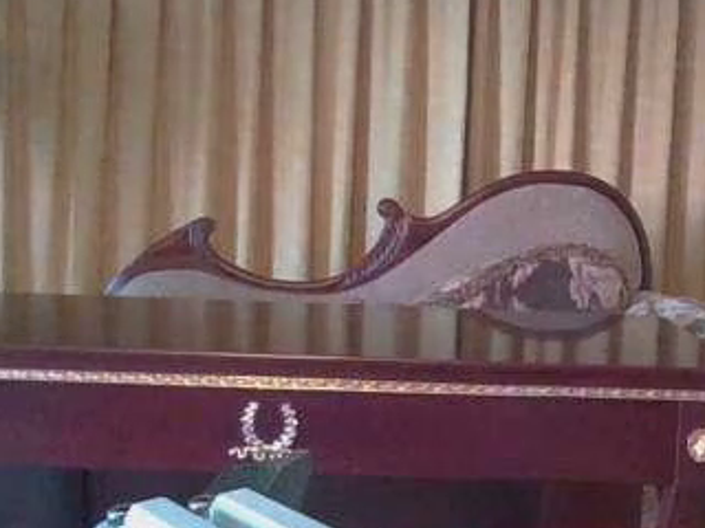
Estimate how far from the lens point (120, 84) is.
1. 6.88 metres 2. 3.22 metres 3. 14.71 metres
2
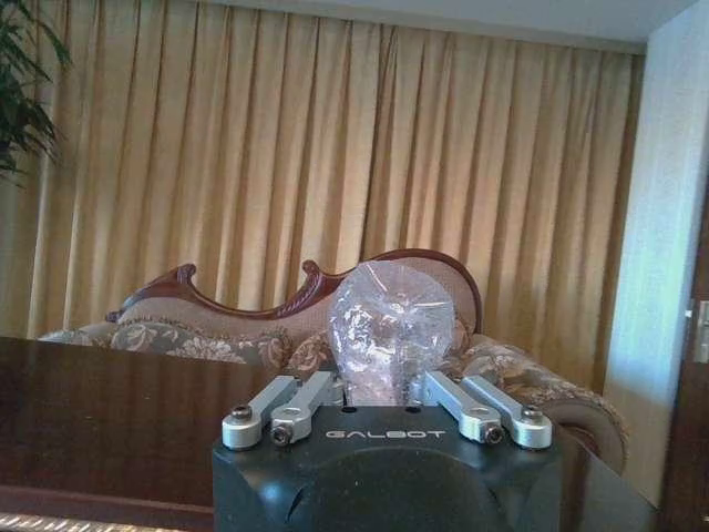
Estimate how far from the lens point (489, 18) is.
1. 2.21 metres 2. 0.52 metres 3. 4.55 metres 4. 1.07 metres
1
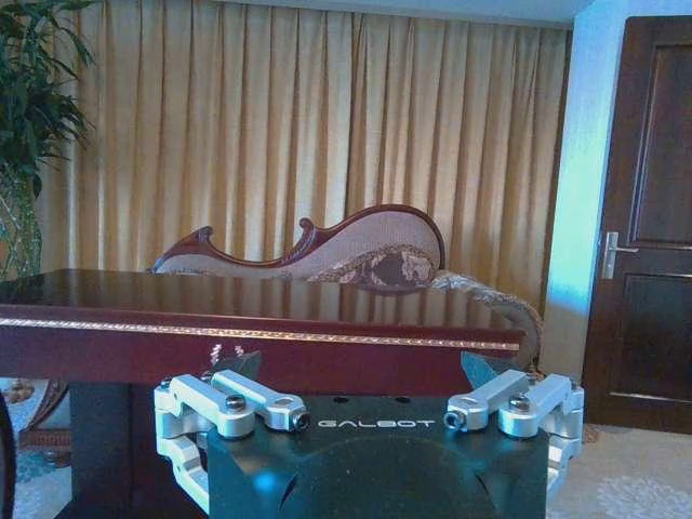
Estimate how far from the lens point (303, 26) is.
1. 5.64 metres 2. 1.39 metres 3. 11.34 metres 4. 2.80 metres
4
